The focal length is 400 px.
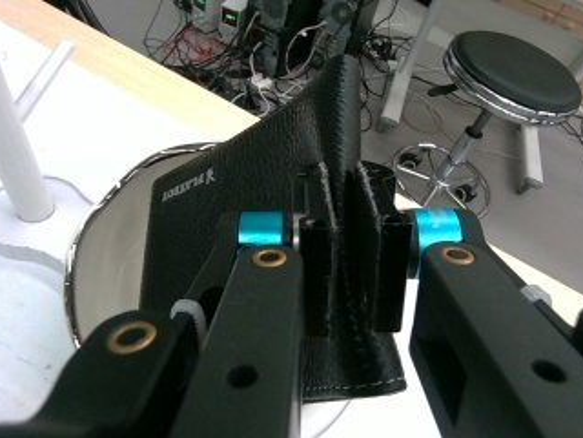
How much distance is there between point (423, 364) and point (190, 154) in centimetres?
14.2

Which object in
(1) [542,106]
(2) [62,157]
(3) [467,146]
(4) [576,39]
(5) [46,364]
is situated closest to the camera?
(5) [46,364]

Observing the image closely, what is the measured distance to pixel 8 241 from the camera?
23.7 cm

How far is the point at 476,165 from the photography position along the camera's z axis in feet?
4.934

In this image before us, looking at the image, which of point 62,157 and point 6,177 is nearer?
point 6,177

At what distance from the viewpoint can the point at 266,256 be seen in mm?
79

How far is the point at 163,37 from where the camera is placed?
1.576 meters

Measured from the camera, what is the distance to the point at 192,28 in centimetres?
163.2

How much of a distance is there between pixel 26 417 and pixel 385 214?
20.7 centimetres

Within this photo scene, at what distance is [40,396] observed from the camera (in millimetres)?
201

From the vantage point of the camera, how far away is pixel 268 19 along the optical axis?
140.5 cm

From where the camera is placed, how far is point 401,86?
62.40 inches

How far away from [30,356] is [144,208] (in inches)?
3.99

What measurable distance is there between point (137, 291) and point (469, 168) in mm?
1303

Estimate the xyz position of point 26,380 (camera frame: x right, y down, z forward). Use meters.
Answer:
(-0.134, 0.082, 0.205)

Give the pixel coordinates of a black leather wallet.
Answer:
(274, 196)

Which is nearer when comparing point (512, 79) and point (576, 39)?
point (512, 79)

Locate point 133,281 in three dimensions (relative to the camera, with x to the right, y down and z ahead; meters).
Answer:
(-0.076, 0.031, 0.196)
